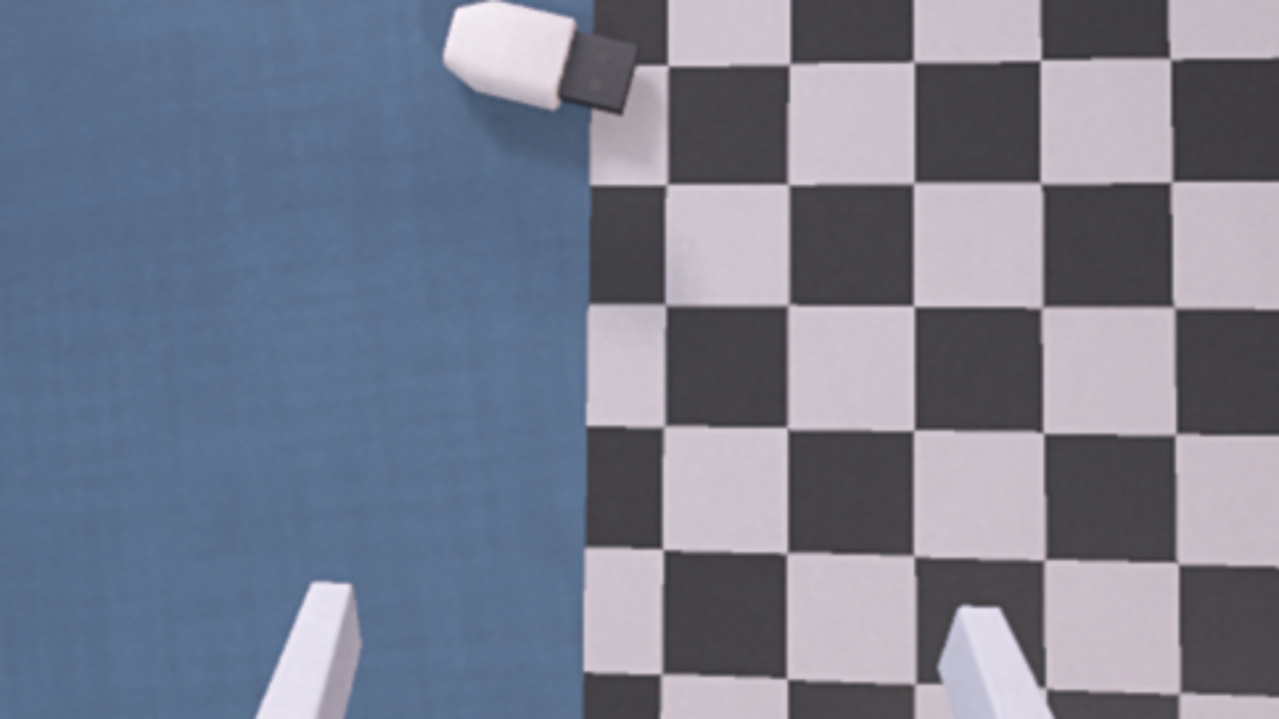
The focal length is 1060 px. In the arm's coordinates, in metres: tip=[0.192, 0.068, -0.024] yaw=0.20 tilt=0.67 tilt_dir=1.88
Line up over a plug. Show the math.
Plug: at (540, 59)
Spot straight below the gripper: (655, 567)
Error right in the image ≈ -0.023 m
Error up in the image ≈ 0.088 m
Image right, in the arm's axes = (cos(yaw), sin(yaw)) = (cos(0.20), sin(0.20)) = (0.980, 0.199)
Image up, in the arm's axes = (-sin(yaw), cos(yaw)) = (-0.199, 0.980)
Move = error right × image right + error up × image up = -0.023 × (0.980, 0.199) + 0.088 × (-0.199, 0.980) = (-0.040, 0.082) m
Target = tip + move = (0.192, 0.068) + (-0.040, 0.082) = (0.152, 0.150) m
Length of the move = √((-0.040)² + 0.082²) = 0.091 m
Lined up to begin with (within 0.02 m)? 0.091 ≥ 0.02, so no
